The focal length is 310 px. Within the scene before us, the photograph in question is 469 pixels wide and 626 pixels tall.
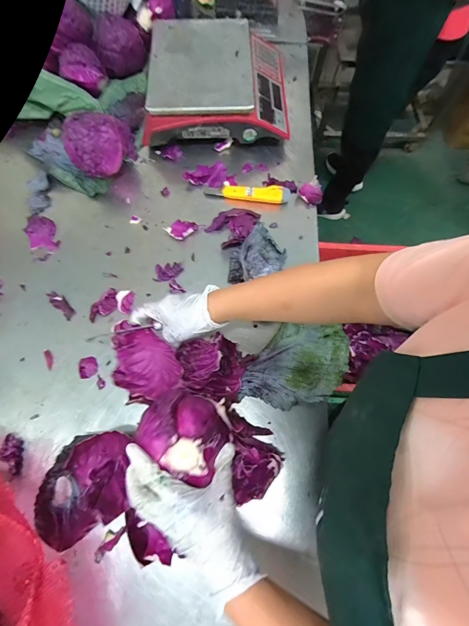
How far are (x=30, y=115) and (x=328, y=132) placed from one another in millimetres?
1315

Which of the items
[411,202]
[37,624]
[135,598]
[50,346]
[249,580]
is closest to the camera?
[249,580]

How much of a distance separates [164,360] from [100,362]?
124mm

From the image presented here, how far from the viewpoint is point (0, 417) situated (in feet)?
1.686

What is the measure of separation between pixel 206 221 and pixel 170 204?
9.3 centimetres

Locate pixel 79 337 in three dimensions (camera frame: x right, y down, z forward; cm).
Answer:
(-28.0, 4.3, 56.2)

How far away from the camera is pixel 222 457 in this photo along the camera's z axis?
1.342 ft

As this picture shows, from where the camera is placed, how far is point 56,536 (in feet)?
1.394

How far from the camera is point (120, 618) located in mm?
436

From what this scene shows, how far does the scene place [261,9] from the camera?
0.738m

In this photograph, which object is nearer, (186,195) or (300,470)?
(300,470)

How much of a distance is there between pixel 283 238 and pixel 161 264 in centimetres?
25.2

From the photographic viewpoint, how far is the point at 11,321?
1.871 feet

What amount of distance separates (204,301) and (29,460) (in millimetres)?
387

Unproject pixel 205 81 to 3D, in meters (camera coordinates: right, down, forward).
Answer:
(-0.059, -0.471, 0.632)

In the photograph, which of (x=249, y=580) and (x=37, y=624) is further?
(x=37, y=624)

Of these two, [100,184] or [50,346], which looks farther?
[100,184]

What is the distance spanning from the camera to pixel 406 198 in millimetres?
1608

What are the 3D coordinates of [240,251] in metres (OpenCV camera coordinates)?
(0.011, -0.114, 0.570)

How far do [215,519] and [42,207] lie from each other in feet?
2.171

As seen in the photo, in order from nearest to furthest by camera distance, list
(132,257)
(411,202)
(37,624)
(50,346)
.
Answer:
1. (37,624)
2. (50,346)
3. (132,257)
4. (411,202)

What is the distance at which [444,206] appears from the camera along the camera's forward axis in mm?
1639

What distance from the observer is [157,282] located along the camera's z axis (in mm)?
598
